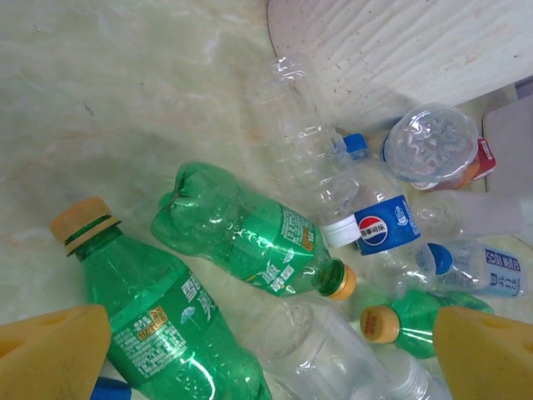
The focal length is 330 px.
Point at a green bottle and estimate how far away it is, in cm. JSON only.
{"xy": [211, 218], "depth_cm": 19.9}
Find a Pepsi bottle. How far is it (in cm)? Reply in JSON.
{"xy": [400, 262], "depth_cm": 28.6}
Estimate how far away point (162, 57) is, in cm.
26.5
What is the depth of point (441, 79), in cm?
26.2
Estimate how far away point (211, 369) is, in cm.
17.0
